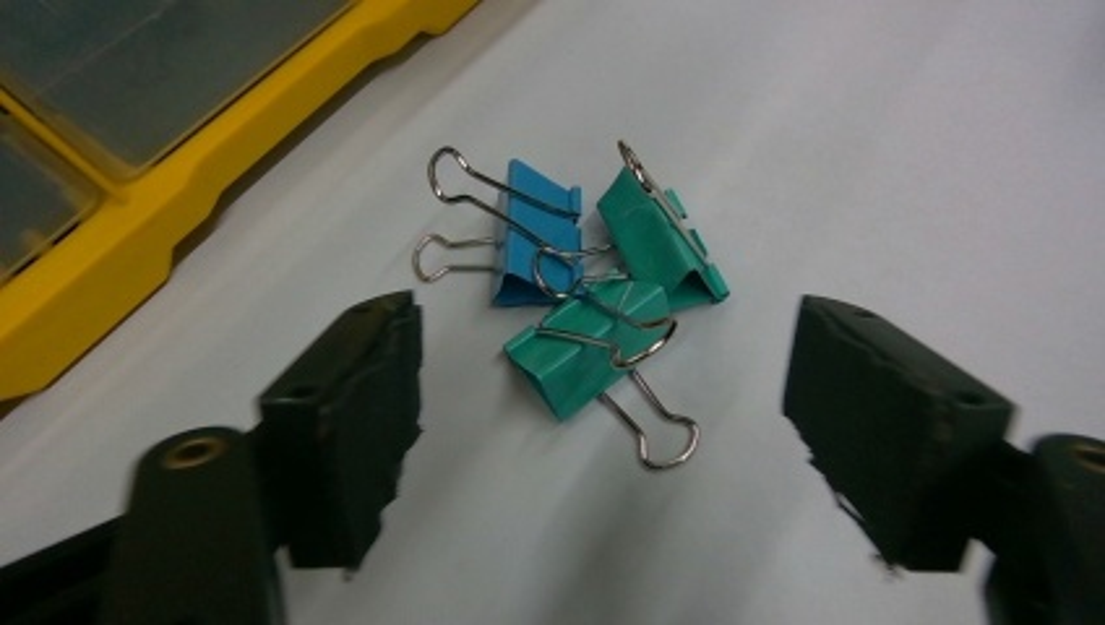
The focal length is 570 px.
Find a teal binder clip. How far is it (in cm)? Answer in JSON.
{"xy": [660, 248], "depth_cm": 15.6}
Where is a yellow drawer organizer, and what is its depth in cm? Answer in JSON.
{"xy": [160, 89], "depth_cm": 17.1}
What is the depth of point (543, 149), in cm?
20.4
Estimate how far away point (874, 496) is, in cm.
7.8
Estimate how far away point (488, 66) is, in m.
0.225
